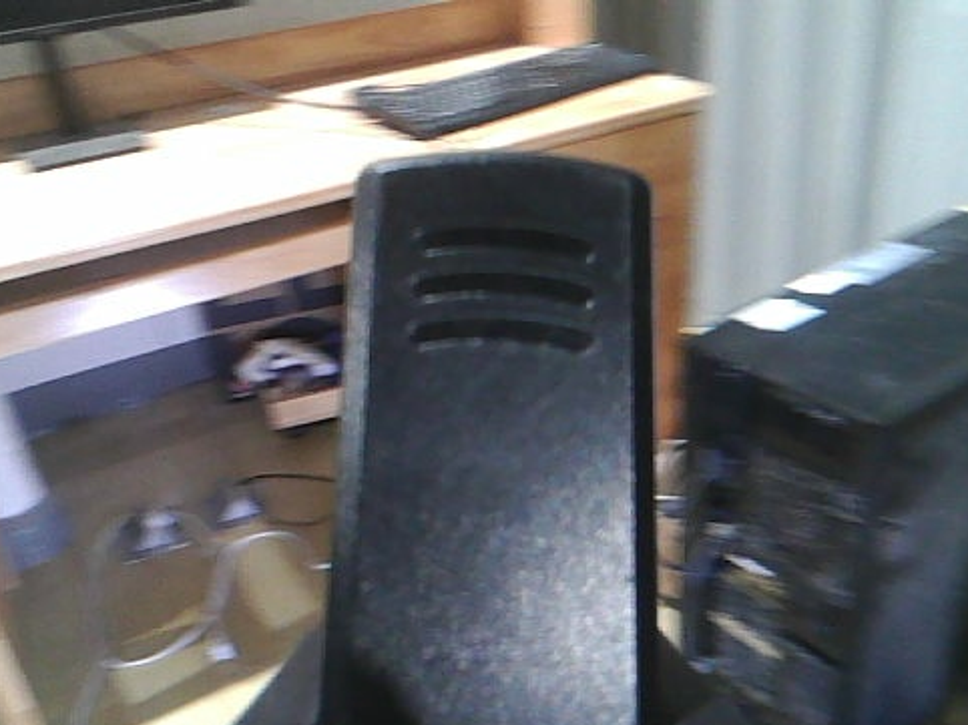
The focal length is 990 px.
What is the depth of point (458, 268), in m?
0.11
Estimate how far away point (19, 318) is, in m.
1.09
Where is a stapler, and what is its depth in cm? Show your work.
Position in the image: (491, 523)
Endpoints: (334, 559), (653, 559)
Size in pixels = 653 − 334 = 319 px
True size ≈ 3.2 cm
Depth = focal length × true size / size in pixels = 990 × 3.2 / 319 = 9.9 cm
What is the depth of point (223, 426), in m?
2.15
